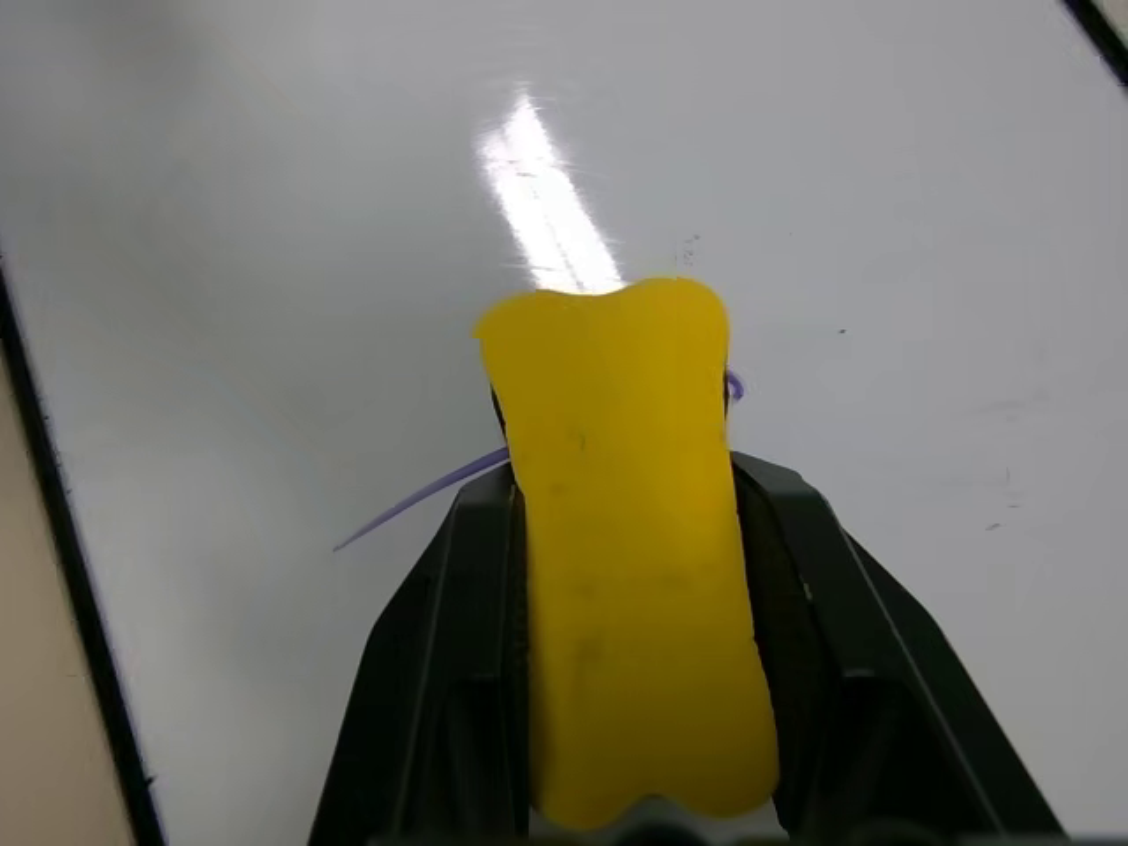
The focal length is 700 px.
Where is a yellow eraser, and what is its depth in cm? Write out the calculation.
Pixel: (630, 529)
Endpoints: (598, 295), (655, 794)
Apparent size = sqrt((655 - 598)**2 + (794 - 295)**2) = 502 px
Physical size ~ 5.8 cm
Depth = focal length * physical size / apparent size = 700 * 5.8 / 502 = 8.1 cm
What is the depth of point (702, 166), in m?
0.127
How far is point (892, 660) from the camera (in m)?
0.061
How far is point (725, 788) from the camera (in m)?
0.071
